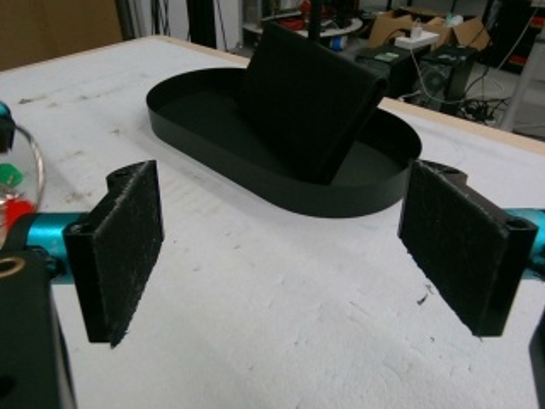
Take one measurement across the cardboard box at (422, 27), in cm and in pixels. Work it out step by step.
Real size ~ 64.1 cm
Edges: (374, 26), (484, 30)
Size in the image = sqrt((484 - 374)**2 + (30 - 26)**2) = 110 px
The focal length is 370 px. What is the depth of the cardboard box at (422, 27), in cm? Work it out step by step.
Depth = focal length * real size / size in the image = 370 * 64.1 / 110 = 215.6 cm
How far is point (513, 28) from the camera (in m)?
2.164
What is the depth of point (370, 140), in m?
0.367
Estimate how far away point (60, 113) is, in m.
0.440
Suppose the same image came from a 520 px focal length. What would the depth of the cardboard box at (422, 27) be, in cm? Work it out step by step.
Depth = focal length * real size / size in the image = 520 * 64.1 / 110 = 303.0 cm
